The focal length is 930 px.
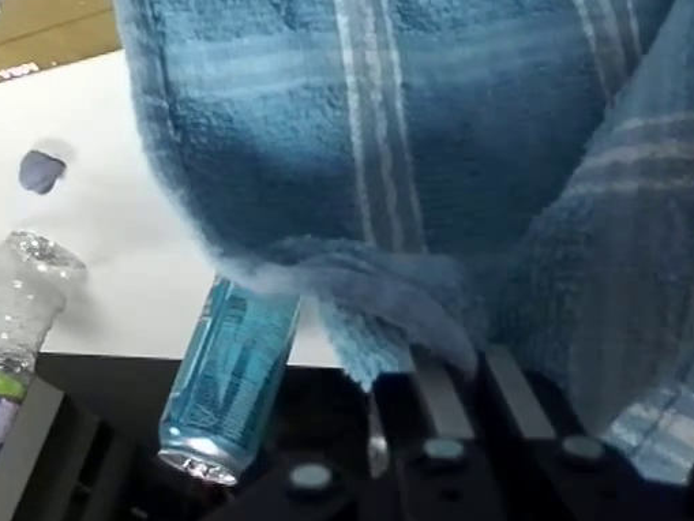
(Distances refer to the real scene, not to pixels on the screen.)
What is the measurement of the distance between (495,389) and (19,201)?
61.6 centimetres

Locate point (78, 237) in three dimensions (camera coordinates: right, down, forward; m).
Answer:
(-0.215, -0.018, 0.734)

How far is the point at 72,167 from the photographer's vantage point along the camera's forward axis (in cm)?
62.5

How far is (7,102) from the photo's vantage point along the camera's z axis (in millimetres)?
568

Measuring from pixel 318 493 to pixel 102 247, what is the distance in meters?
0.65

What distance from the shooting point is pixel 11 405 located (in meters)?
0.72

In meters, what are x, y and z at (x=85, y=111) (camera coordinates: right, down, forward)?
(-0.158, -0.089, 0.553)

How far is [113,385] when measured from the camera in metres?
4.04

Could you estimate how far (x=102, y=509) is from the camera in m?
4.67

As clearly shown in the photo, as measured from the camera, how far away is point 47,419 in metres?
4.39

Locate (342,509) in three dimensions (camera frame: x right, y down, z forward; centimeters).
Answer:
(-0.1, 3.1, 11.5)

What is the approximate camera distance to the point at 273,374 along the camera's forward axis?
1.946ft

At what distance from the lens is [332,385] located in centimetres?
111.3

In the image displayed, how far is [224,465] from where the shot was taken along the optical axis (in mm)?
561
